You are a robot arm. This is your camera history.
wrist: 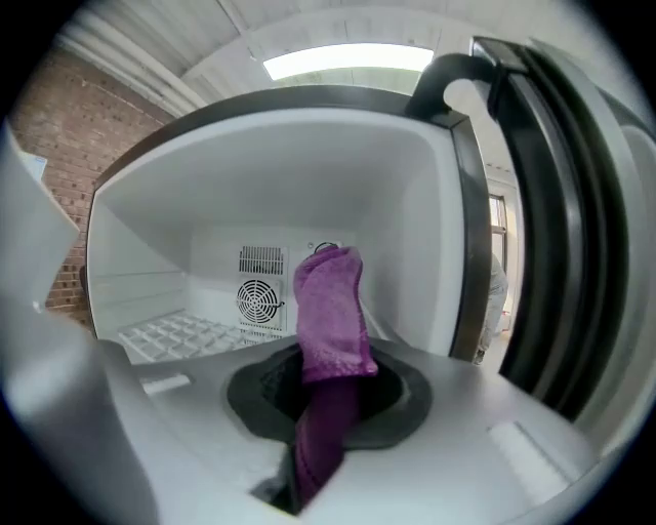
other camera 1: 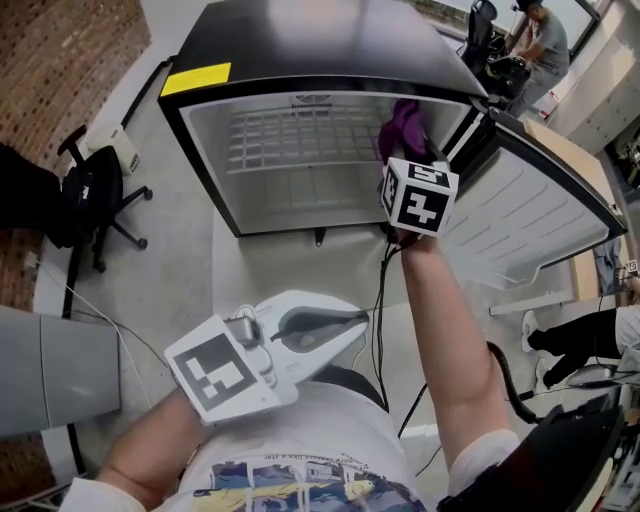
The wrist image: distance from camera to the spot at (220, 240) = 27.3cm
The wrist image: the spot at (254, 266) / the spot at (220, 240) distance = 9.2cm
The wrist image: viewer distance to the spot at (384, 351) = 7.5cm
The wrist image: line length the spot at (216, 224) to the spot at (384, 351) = 34.2cm
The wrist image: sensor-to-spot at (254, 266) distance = 27.8cm
